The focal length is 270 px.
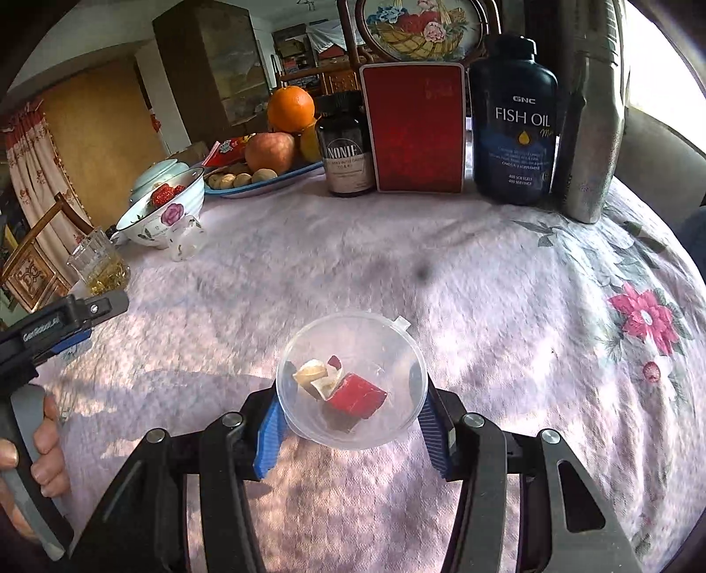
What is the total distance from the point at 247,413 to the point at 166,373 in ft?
0.46

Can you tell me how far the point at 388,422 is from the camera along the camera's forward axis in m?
0.09

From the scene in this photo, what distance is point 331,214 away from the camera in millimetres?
260

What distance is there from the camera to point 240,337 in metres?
0.18

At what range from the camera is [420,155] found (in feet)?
0.78

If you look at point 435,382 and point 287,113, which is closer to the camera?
point 435,382

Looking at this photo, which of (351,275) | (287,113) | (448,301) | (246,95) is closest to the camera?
(448,301)

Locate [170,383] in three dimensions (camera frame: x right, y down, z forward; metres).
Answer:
(-0.134, 0.061, 0.159)

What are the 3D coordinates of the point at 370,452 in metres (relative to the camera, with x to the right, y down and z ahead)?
(0.008, 0.074, 0.117)

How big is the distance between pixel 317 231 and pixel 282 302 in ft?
0.28

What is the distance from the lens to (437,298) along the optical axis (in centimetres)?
17.0

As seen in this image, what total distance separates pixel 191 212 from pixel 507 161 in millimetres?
363

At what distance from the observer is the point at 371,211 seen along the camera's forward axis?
9.99 inches

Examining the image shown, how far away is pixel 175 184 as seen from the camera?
0.33 meters

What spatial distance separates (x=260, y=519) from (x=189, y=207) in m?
0.33

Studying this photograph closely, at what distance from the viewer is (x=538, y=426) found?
105mm

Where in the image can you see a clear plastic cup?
[351,379]

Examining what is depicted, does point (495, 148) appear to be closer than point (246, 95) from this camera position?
Yes
